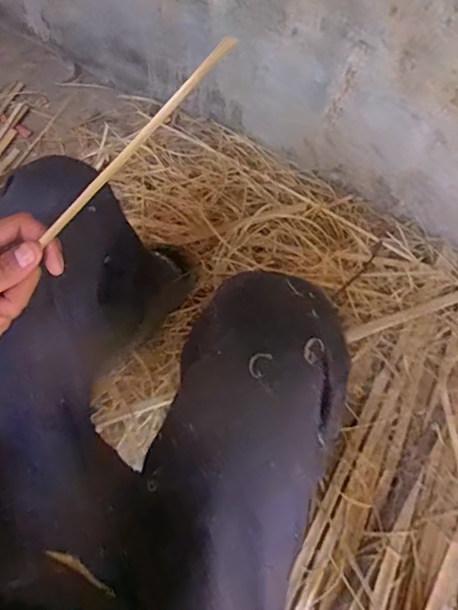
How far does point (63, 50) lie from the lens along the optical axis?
113.6 centimetres

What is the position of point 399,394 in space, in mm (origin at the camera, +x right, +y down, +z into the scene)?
(274, 124, 953)

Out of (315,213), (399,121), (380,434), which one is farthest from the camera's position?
(315,213)

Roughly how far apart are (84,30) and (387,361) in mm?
973

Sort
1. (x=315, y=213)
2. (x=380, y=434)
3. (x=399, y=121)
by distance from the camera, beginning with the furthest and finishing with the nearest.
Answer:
(x=315, y=213)
(x=380, y=434)
(x=399, y=121)

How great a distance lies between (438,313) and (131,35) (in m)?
0.844

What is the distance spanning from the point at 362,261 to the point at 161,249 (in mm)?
385

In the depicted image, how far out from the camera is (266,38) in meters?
0.819

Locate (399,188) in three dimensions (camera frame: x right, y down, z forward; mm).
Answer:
(343, -253, 1050)

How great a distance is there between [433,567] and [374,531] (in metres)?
0.085

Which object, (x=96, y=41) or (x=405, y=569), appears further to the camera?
(x=96, y=41)

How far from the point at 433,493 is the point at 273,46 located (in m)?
0.763

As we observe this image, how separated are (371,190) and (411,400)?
15.37 inches

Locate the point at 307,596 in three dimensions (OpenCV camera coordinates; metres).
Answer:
(0.098, 0.381, 0.867)

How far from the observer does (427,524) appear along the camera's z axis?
0.903 meters

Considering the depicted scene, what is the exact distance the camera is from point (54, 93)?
45.38 inches

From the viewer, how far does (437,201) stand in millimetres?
1035

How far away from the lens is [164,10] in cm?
88.9

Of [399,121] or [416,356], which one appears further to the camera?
[416,356]

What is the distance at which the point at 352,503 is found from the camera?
2.969 feet

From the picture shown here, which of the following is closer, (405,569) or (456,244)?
(405,569)

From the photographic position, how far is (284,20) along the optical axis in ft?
2.537

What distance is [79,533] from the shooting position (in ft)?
1.651
